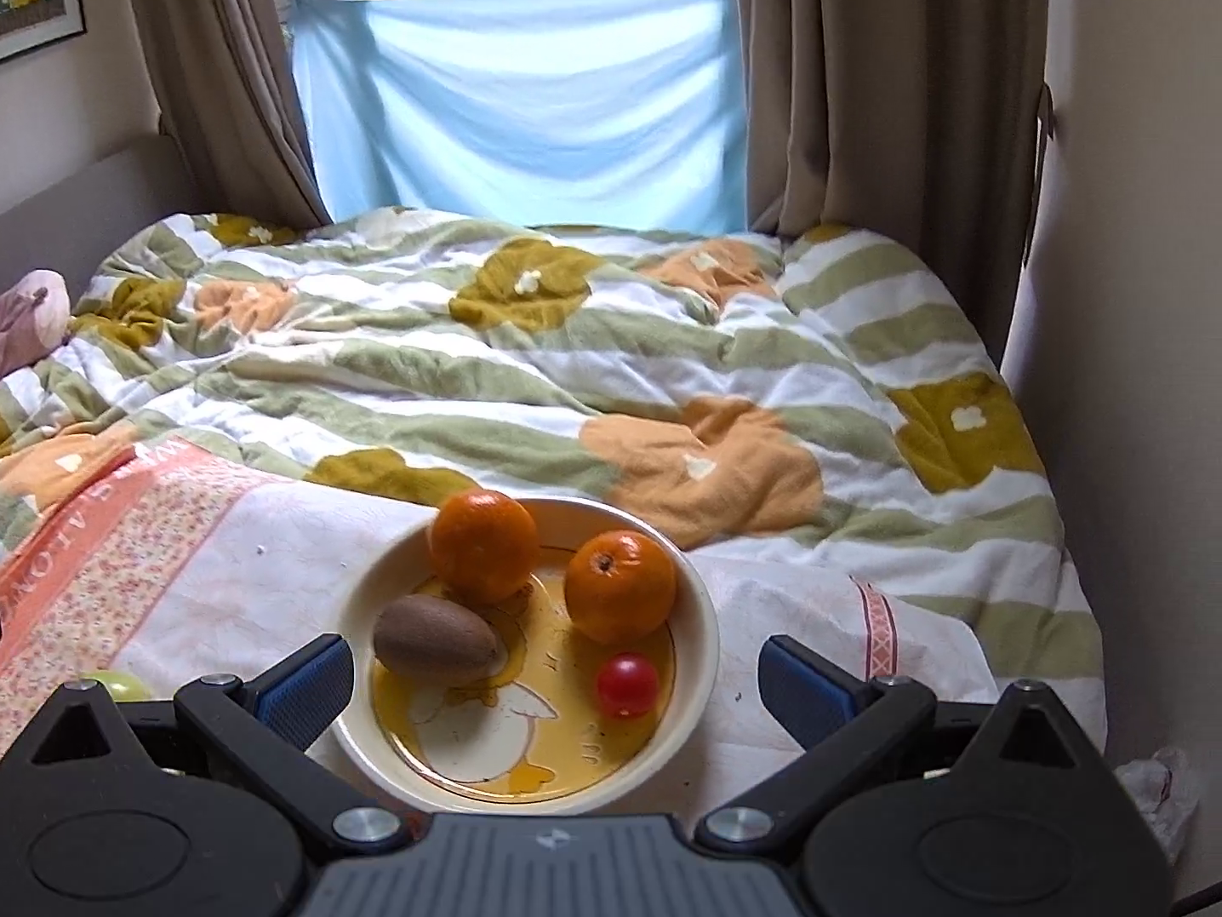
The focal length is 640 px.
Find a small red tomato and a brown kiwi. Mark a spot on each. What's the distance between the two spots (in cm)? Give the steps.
Small red tomato: pixel (628, 679), depth ≈ 28.9 cm
Brown kiwi: pixel (430, 641), depth ≈ 30.2 cm
Difference across the image ≈ 9.7 cm
Depth difference = 30.2 − 28.9 = 1.3 cm
Distance = √(difference across the image² + depth difference²) = √(9.7² + 1.3²) = 9.8 cm
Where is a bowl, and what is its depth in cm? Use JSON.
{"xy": [567, 522], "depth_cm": 37.7}
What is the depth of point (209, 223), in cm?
134.7
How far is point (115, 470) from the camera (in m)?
0.502
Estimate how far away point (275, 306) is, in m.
1.086
